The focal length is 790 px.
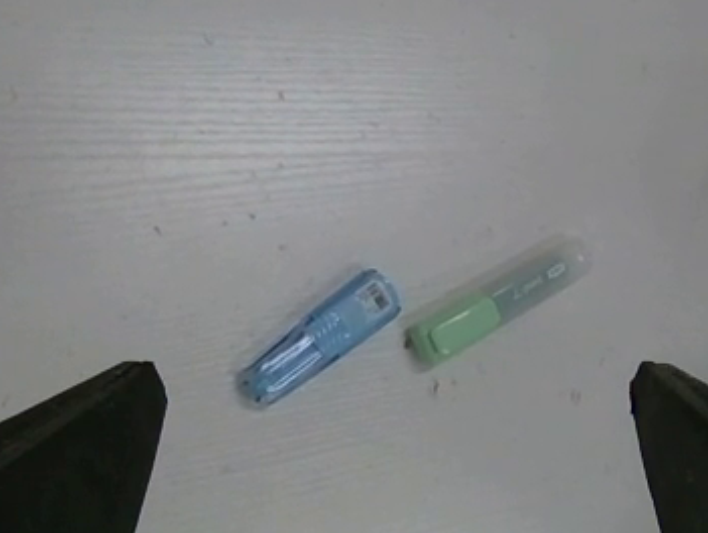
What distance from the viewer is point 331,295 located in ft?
1.24

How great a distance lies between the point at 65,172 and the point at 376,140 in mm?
147

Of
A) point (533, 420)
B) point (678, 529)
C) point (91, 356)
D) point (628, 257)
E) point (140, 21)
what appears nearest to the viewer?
point (678, 529)

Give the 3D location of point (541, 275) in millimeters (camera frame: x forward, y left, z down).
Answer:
(420, -102, 5)

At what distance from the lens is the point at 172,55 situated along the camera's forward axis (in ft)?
1.21

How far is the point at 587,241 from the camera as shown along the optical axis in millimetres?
448

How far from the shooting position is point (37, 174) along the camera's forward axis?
0.34 meters

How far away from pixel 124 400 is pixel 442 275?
285mm

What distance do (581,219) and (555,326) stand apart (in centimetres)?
6.6

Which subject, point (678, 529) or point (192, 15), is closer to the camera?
point (678, 529)

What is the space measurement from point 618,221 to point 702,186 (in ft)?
0.25

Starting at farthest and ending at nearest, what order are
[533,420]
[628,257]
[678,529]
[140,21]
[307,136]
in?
[628,257] → [533,420] → [307,136] → [140,21] → [678,529]

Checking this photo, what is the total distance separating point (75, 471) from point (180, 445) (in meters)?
0.24

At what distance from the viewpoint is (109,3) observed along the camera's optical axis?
1.187 ft

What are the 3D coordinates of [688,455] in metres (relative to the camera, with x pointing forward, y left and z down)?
(0.116, -0.052, 0.029)

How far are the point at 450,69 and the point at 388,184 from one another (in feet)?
0.25

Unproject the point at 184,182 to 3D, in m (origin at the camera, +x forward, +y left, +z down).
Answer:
(0.364, 0.075, -0.037)

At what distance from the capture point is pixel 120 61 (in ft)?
1.18

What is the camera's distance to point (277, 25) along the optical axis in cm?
39.1

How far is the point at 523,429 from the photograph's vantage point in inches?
16.29

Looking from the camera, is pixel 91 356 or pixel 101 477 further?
pixel 91 356

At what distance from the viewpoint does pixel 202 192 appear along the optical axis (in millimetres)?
366

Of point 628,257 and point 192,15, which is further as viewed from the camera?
point 628,257
